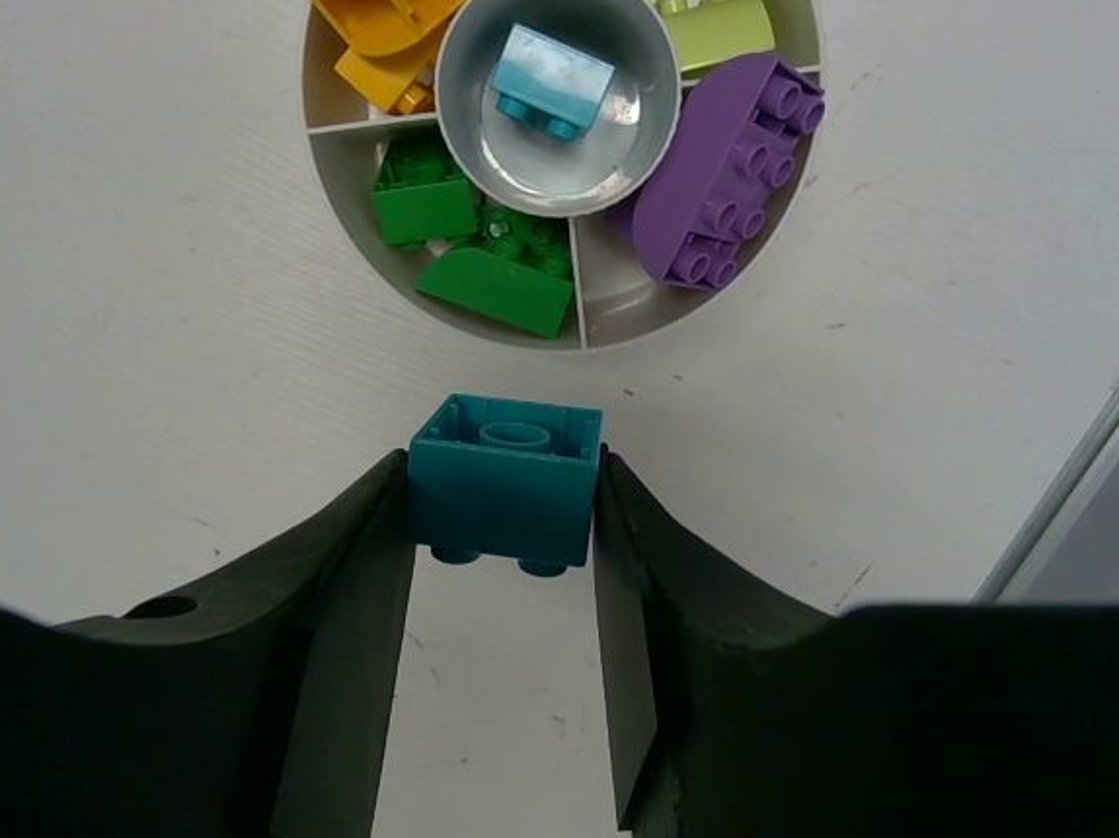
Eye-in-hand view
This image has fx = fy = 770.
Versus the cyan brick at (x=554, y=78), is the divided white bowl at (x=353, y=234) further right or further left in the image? left
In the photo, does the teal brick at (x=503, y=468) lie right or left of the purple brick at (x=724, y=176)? left
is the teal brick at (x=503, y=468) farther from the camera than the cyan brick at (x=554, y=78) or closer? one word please closer
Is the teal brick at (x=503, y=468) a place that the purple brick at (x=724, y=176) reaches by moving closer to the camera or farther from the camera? closer
